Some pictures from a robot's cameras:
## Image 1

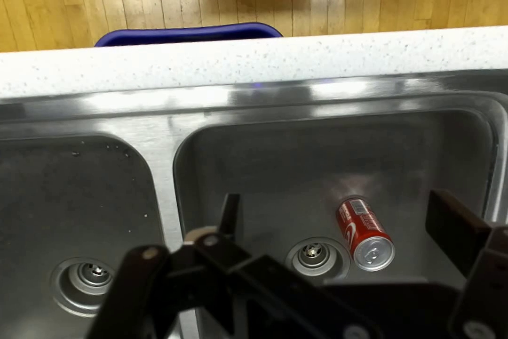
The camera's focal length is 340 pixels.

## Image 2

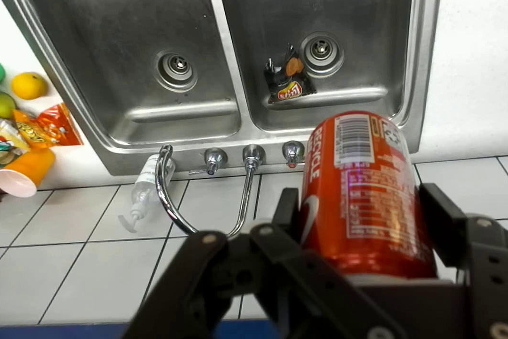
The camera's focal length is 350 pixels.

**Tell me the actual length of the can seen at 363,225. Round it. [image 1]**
11 cm

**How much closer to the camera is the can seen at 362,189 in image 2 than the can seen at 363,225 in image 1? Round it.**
33 cm

